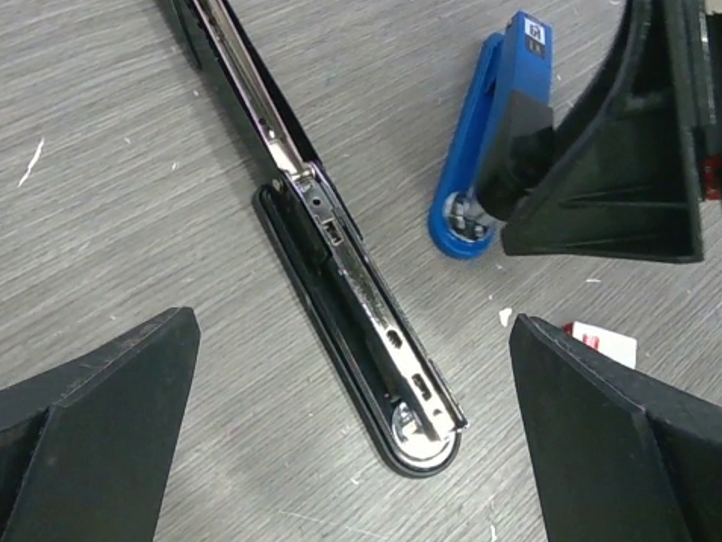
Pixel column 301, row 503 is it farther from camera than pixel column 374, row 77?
nope
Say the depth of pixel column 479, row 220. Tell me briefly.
The camera is 30.6 cm from pixel column 479, row 220.
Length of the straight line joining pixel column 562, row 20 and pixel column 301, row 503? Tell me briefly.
Around 34.6 cm.
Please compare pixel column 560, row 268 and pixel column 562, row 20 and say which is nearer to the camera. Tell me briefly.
Pixel column 560, row 268, it seems.
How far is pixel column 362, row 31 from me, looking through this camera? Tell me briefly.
Roughly 34.3 cm from the viewpoint.
